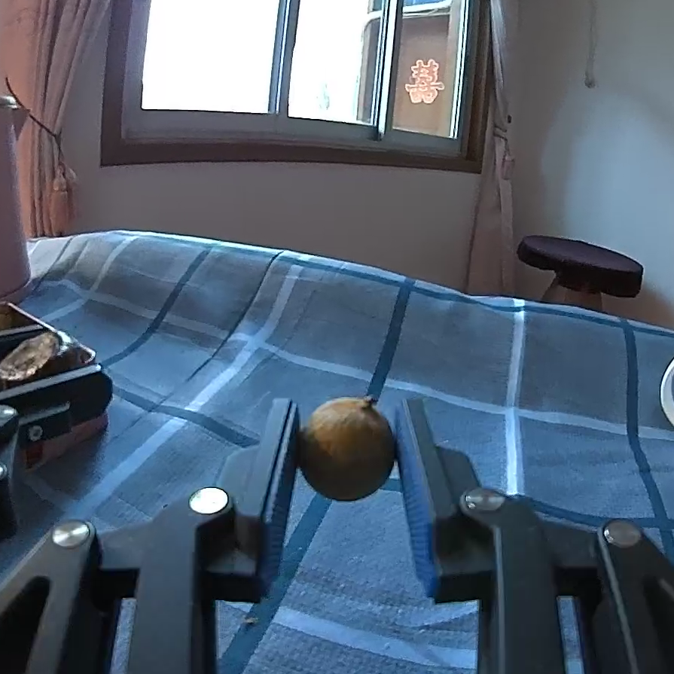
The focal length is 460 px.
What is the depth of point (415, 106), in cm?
206.4
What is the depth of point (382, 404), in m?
0.324
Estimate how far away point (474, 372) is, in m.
0.351
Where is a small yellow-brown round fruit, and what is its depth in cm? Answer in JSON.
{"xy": [346, 450], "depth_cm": 10.7}
